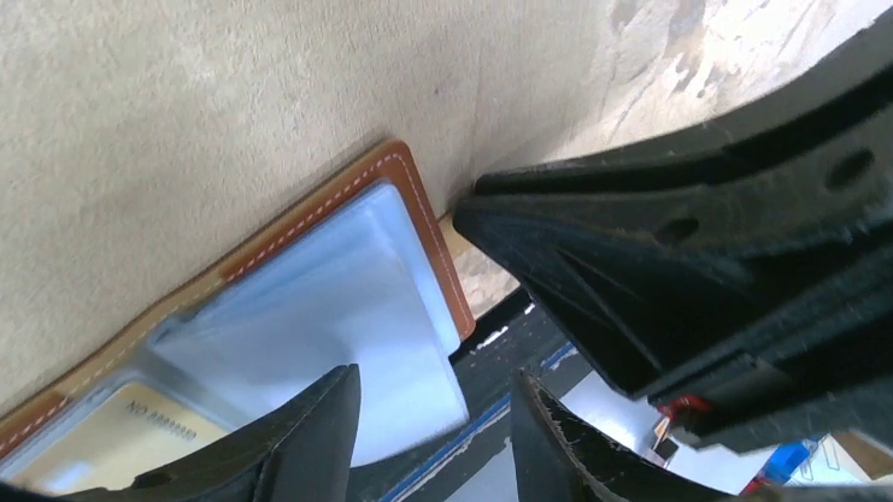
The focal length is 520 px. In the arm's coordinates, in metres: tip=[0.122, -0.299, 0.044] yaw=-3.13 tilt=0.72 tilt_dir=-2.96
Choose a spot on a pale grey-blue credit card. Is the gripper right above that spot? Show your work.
Pale grey-blue credit card: at (329, 290)
Going straight down, the gripper lands at: (378, 326)
Gap right in the image ≈ -0.013 m
Gap up in the image ≈ 0.021 m
Image right, in the arm's axes = (cos(yaw), sin(yaw)) = (cos(-3.13), sin(-3.13)) = (-1.000, -0.012)
Image up, in the arm's axes = (-sin(yaw), cos(yaw)) = (0.012, -1.000)
Move = gap right × image right + gap up × image up = -0.013 × (-1.000, -0.012) + 0.021 × (0.012, -1.000) = (0.013, -0.021) m
New position = tip + move = (0.122, -0.299) + (0.013, -0.021) = (0.135, -0.320) m
Distance to move = √(0.013² + (-0.021)²) = 0.025 m
Lined up (within 0.02 m)? 0.025 ≥ 0.02, so no
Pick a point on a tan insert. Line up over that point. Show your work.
Tan insert: at (124, 426)
Going straight down, the gripper lands at: (378, 326)
Gap right in the image ≈ -0.071 m
Gap up in the image ≈ 0.006 m (measured in the arm's xy plane; from this camera angle, the point appears below the landing spot)
Image right, in the arm's axes = (cos(yaw), sin(yaw)) = (cos(-3.13), sin(-3.13)) = (-1.000, -0.012)
Image up, in the arm's axes = (-sin(yaw), cos(yaw)) = (0.012, -1.000)
Move = gap right × image right + gap up × image up = -0.071 × (-1.000, -0.012) + 0.006 × (0.012, -1.000) = (0.071, -0.005) m
New position = tip + move = (0.122, -0.299) + (0.071, -0.005) = (0.193, -0.304) m
Distance to move = √(0.071² + (-0.005)²) = 0.071 m
Lined up already (within 0.02 m)? 0.071 ≥ 0.02, so no
